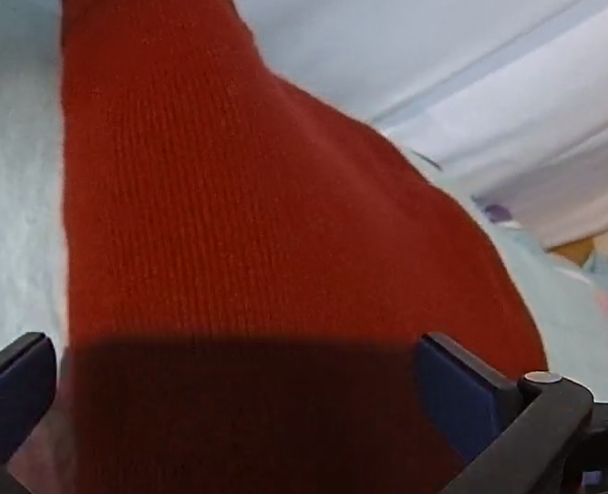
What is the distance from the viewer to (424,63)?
1.338 feet

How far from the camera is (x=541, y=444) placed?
0.081 meters

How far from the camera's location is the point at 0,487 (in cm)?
6.9

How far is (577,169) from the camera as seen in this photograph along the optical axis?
2.026ft

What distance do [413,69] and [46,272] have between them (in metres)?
0.291

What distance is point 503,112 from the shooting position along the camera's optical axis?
0.482 m

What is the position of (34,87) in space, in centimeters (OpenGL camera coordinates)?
(-9.1, 5.3, -21.1)

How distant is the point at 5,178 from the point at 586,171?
582mm

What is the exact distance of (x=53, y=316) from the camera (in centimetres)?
18.2

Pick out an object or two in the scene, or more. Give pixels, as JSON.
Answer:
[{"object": "red knit garment", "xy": [231, 196]}]

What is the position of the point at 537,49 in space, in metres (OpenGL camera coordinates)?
(0.157, 0.126, -0.417)

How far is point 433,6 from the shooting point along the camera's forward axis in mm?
356

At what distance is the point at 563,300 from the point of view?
47.2cm
